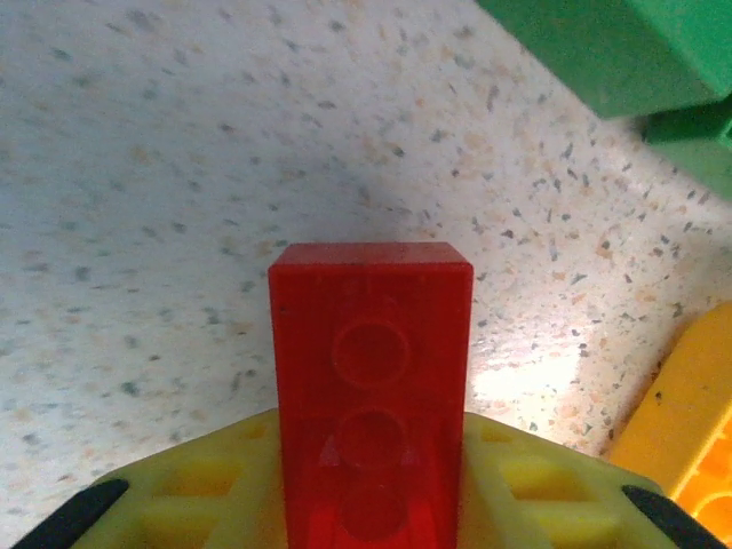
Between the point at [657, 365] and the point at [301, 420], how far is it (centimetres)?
roughly 8.9 centimetres
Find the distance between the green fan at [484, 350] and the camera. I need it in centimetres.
There isn't a green fan in this view.
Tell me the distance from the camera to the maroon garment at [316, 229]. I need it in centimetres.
No maroon garment in view, so I can't say.
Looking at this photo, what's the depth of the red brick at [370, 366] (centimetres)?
roughly 7.2 centimetres
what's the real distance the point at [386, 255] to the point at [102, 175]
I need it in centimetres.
roughly 6.3 centimetres
